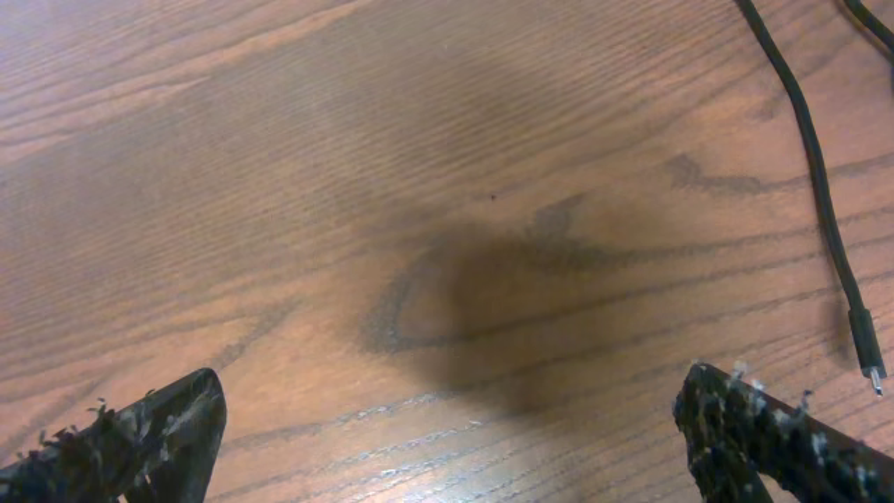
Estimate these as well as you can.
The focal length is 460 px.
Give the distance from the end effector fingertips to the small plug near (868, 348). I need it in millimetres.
188
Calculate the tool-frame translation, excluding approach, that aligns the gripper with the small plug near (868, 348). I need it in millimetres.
168 right / 38 down
